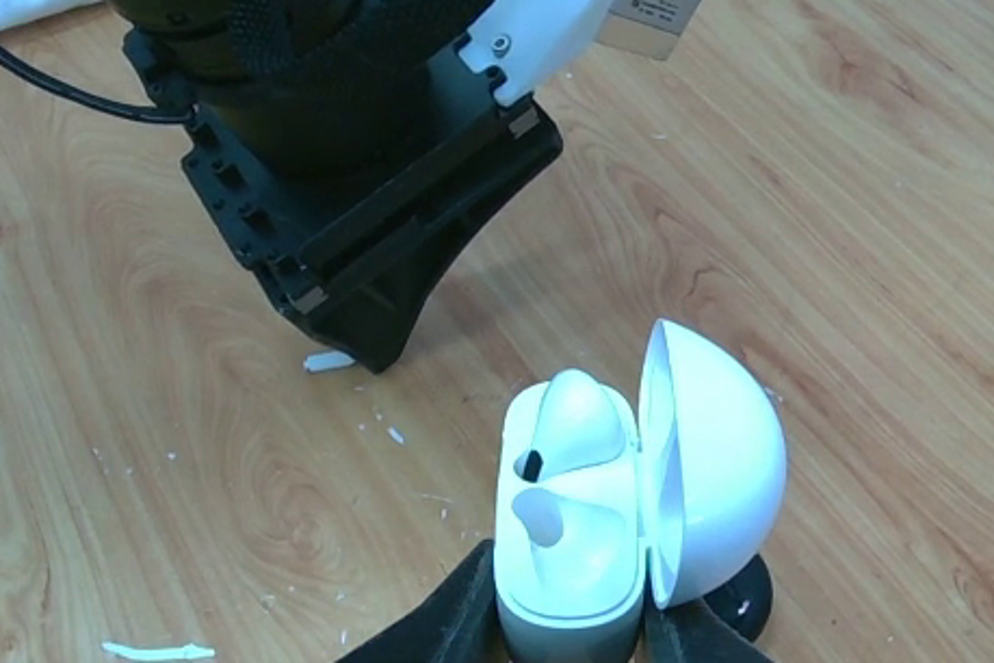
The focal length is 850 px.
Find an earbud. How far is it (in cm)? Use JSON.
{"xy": [581, 432], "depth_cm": 12.4}
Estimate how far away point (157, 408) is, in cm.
30.9
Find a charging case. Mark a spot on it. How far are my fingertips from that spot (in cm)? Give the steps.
Where the fingertips would meet: at (574, 565), depth ≈ 14.9 cm
Charging case: at (672, 514), depth ≈ 10.7 cm
Forward = object depth - fingertip depth = 10.7 - 14.9 = -4.2 cm
Right of the fingertips ≈ 1.4 cm
Down from the fingertips ≈ -1.2 cm
Total distance = √(forward² + right² + down²) = √((-4.2)² + 1.4² + (-1.2)²) = 4.6 cm
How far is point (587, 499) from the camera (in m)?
0.119
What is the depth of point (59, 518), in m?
0.282
